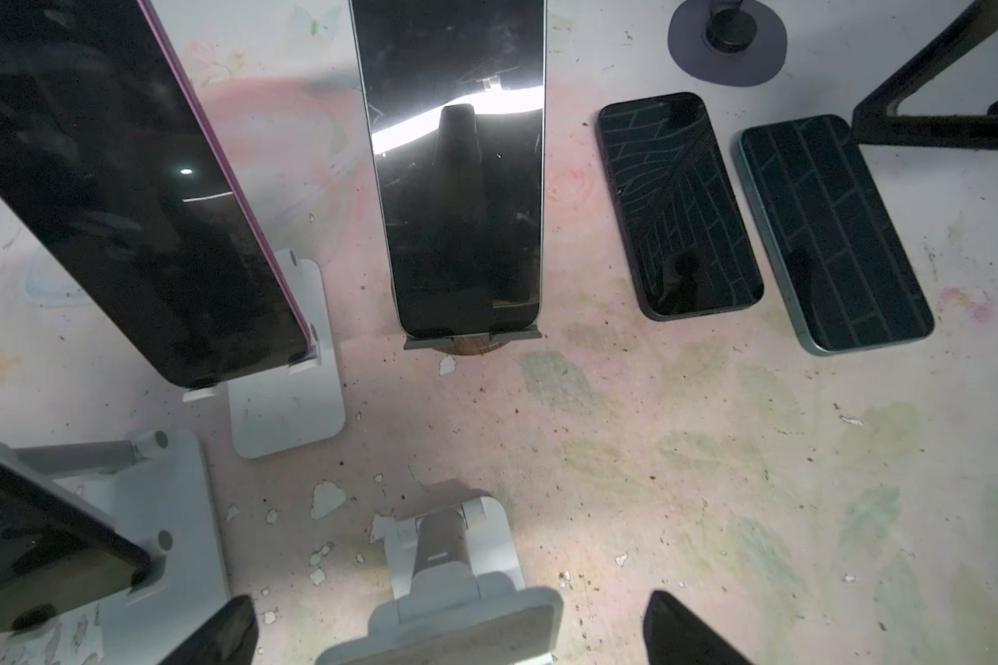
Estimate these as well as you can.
Along the gripper's pointing direction, the purple phone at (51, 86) lies ahead of the fingertips by 71 mm.
The vertical component of the purple phone's offset from the gripper axis, in the wrist image, is 106 mm up.
To center on the purple phone, the arm must translate left.
